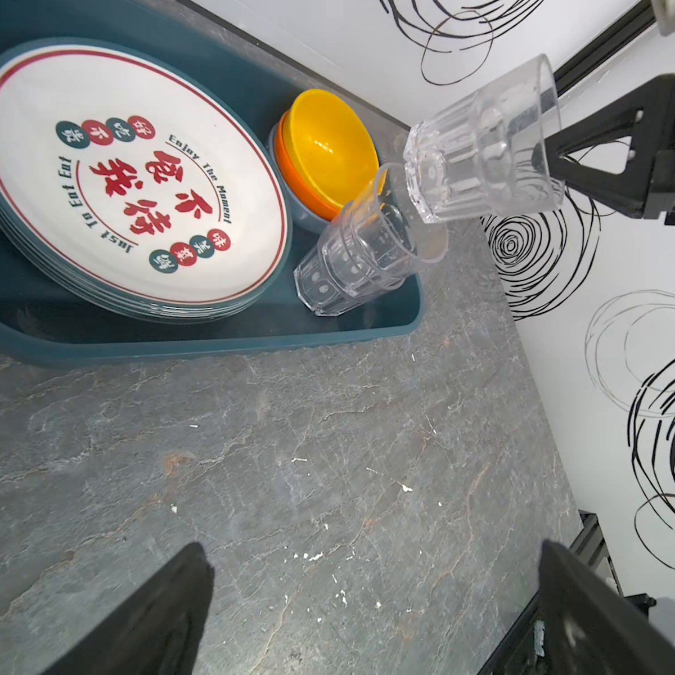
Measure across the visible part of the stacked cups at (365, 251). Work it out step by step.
Actual size ≈ 7.6 cm
Edge pixels: (339, 214), (392, 289)
Size in the image = √((392 − 339)² + (289 − 214)²) = 92 px
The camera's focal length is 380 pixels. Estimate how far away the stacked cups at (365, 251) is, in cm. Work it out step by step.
Distance from the camera = focal length × actual size / size in the image = 380 × 7.6 / 92 = 31.4 cm
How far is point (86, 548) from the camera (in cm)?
21.9
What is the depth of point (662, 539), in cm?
63.6
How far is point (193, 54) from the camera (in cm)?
31.2
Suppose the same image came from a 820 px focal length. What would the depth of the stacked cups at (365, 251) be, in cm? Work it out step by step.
Distance from the camera = focal length × actual size / size in the image = 820 × 7.6 / 92 = 67.7 cm
